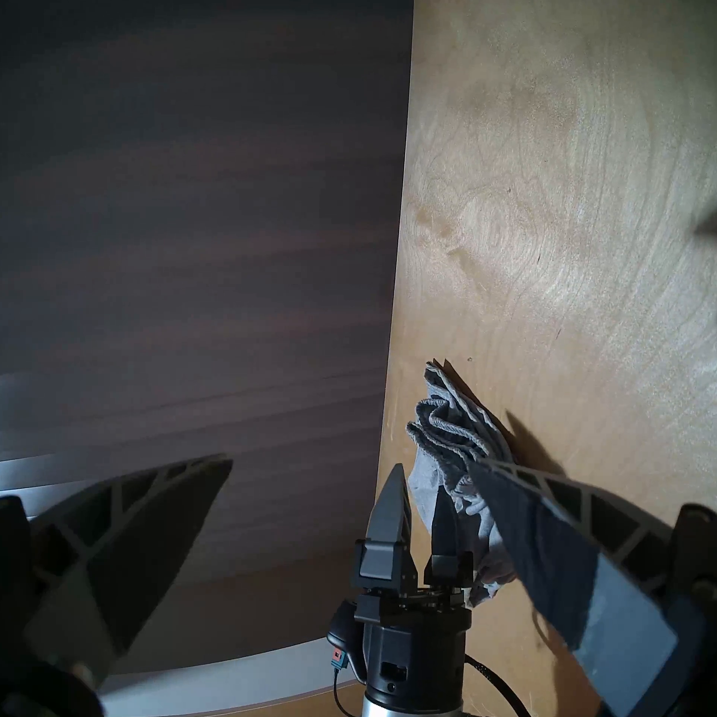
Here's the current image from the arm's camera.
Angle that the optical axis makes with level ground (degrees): 14
